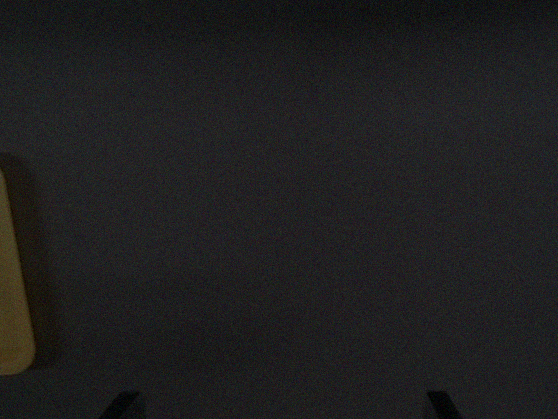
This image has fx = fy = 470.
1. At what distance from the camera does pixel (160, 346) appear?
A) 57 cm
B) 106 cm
A)
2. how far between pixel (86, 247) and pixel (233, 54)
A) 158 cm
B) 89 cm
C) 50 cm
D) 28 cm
D)
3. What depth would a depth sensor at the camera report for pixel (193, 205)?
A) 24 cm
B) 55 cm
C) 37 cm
B)
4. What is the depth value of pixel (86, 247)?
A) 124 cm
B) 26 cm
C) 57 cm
C)
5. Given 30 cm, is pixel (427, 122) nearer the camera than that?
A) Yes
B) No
B)
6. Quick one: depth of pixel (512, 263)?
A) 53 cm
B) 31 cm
A)
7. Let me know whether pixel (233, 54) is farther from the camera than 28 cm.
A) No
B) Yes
B)
